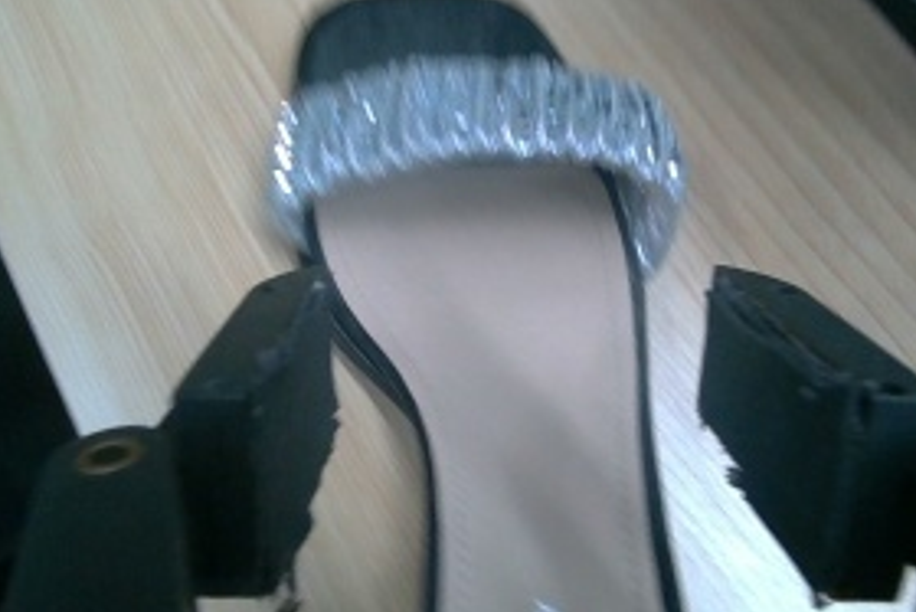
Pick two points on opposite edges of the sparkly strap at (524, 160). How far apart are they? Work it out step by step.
True size ≈ 11.0 cm
Edge pixels: (275, 142), (683, 173)
Size in the image = √((683 - 275)² + (173 - 142)²) = 409 px
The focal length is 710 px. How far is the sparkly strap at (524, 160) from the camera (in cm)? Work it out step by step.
Distance = focal length · true size / size in the image = 710 · 11.0 / 409 = 19.1 cm
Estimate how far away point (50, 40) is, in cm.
21.6
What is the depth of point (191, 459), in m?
0.068
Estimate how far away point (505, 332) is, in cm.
19.0
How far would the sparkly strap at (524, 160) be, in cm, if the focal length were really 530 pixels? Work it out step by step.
Distance = focal length · true size / size in the image = 530 · 11.0 / 409 = 14.3 cm
